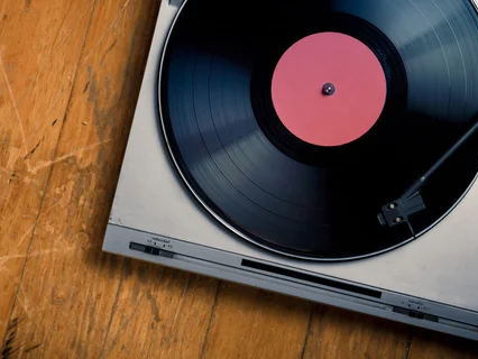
d(the black vinyl record seen at 250,53, the black trim strip seen at 311,278) (cm): 21
the point at 111,51 to the slider control seen at 150,250 straight line (cm): 20
the slider control seen at 150,250 depth (from camera) (cm): 81
the red record label seen at 329,89 range from camera (cm): 80
range the point at 88,172 to the red record label seen at 329,89 (cm): 25
sensor-to-black trim strip seen at 311,278 distance (cm): 81
